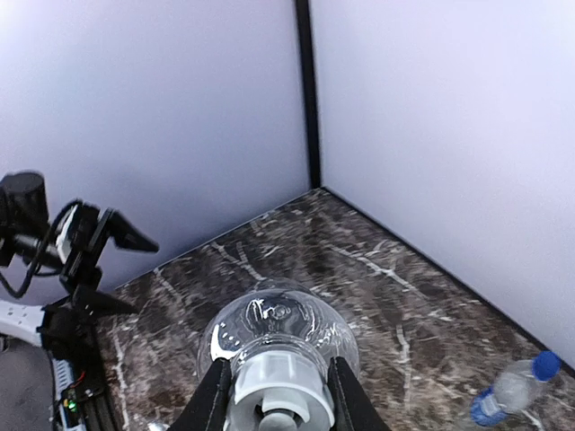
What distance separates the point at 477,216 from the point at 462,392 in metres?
0.33

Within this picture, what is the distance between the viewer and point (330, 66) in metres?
0.68

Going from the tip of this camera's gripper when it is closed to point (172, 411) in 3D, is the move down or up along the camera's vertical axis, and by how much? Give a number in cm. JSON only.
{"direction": "down", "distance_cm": 28.5}

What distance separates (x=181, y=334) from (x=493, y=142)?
2.220 feet

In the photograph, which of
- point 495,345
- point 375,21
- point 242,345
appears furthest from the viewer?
point 375,21

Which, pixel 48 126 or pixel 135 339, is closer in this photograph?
pixel 48 126

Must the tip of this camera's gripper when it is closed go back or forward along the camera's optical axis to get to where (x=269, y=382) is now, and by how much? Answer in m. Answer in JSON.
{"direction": "back", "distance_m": 0.020}

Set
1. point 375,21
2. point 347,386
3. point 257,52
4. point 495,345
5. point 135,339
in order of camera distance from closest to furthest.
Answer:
point 347,386, point 495,345, point 375,21, point 135,339, point 257,52

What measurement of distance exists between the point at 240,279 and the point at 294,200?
0.990 feet

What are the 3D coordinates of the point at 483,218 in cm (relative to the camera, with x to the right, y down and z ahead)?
(38.9, 0.4, 49.7)

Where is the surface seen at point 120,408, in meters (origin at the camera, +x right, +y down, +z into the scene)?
(-0.289, 0.350, 0.435)

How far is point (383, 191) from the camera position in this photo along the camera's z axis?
72.1cm

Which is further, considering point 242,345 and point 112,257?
point 112,257

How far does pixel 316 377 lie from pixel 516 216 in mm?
539

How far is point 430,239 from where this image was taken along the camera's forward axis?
0.64 meters

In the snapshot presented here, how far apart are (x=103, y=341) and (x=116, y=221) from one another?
1.195 ft

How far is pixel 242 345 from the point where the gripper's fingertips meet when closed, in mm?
19

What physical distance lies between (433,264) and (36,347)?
957 millimetres

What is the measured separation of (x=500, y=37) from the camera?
0.33 metres

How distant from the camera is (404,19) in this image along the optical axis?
0.45m

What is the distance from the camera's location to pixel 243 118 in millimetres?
714

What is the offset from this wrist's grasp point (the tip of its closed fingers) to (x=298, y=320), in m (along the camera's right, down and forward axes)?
(0.007, -0.011, 0.022)

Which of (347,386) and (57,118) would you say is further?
(57,118)

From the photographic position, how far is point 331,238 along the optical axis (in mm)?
732

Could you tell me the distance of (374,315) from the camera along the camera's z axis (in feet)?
1.81

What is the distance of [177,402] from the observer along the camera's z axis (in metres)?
0.45

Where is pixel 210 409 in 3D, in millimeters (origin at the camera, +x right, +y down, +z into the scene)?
(-17, 47, 63)
